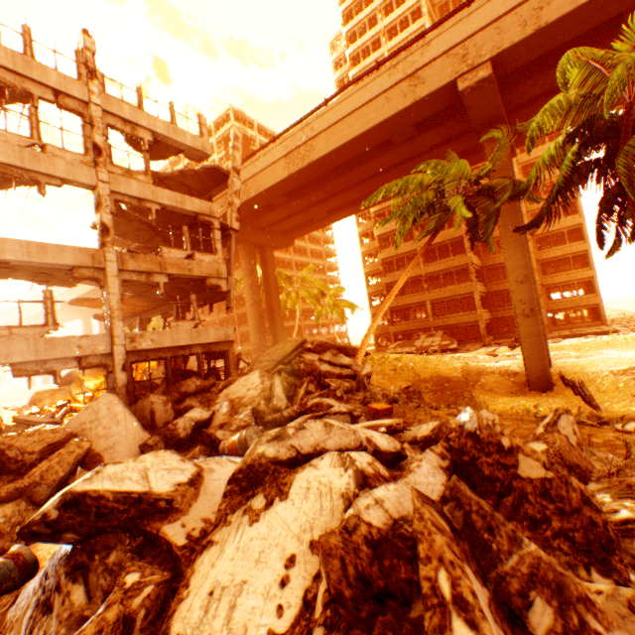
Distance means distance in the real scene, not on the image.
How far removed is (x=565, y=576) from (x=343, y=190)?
30.2 m

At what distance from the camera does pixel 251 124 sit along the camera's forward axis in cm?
5628

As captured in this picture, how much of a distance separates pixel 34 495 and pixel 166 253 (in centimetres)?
929

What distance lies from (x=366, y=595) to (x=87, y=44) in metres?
17.9

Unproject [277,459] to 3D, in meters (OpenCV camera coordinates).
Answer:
(-0.42, 1.48, 3.30)

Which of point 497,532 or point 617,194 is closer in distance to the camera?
point 497,532

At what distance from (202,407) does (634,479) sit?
9.82 meters

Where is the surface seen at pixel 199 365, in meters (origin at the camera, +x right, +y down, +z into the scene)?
(-5.07, 2.07, 13.69)

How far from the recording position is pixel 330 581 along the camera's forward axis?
1.71 metres

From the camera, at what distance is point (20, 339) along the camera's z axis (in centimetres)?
920

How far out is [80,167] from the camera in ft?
36.5

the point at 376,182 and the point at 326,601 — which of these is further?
the point at 376,182

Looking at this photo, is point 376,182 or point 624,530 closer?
point 624,530

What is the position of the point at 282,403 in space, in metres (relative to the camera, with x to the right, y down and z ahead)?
(-1.01, 2.47, 9.14)

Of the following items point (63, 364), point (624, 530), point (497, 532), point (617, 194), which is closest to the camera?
point (497, 532)

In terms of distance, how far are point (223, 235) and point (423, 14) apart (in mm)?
38279

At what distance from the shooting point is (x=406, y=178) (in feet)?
44.2

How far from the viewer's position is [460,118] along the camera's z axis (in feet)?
67.7

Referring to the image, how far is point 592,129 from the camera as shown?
10805 mm

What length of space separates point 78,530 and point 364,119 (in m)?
23.4

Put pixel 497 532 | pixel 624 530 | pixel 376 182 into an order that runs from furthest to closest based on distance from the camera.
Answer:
pixel 376 182 > pixel 624 530 > pixel 497 532

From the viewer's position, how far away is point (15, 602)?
352cm

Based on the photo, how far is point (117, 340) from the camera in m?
11.1
